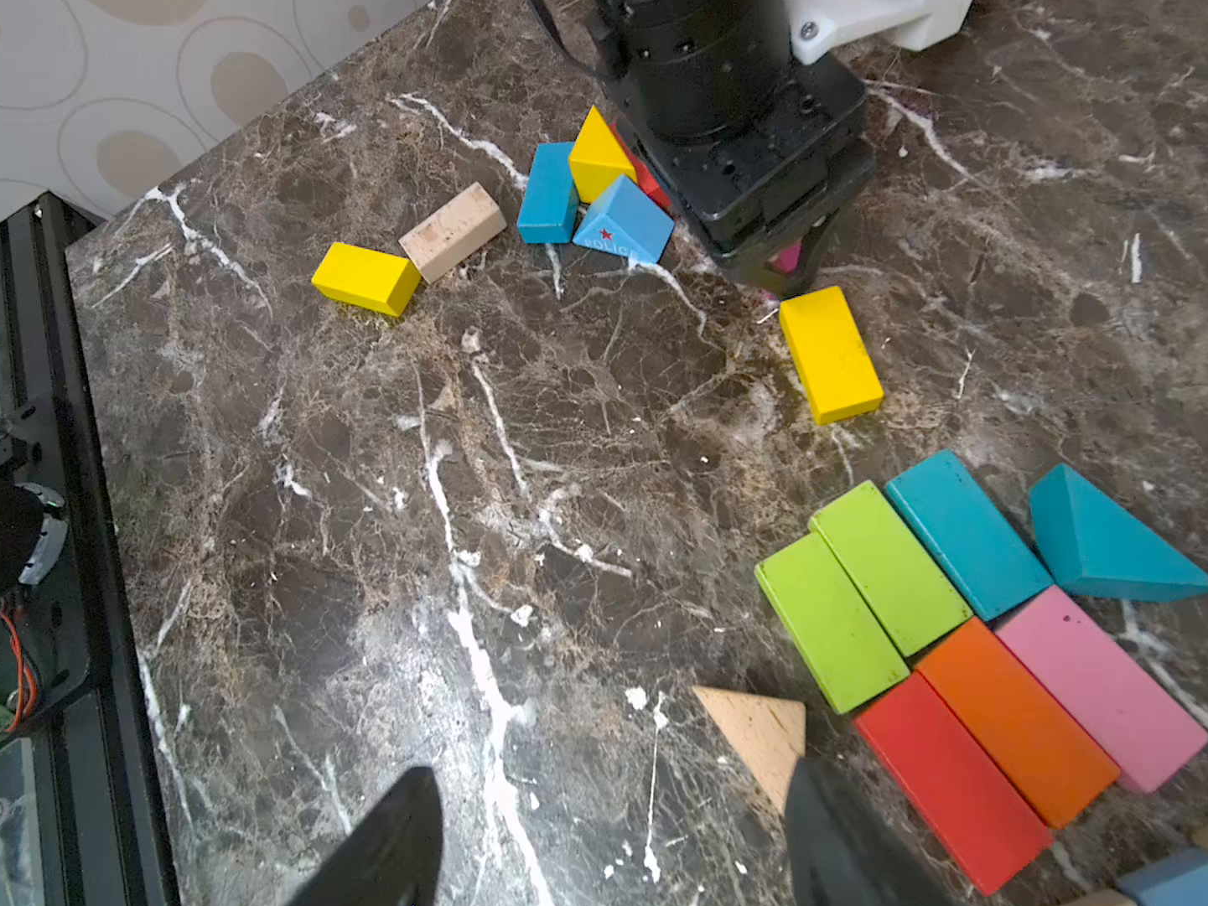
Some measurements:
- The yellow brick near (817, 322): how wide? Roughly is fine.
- approximately 3 centimeters
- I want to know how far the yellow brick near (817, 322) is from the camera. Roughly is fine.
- approximately 27 centimeters
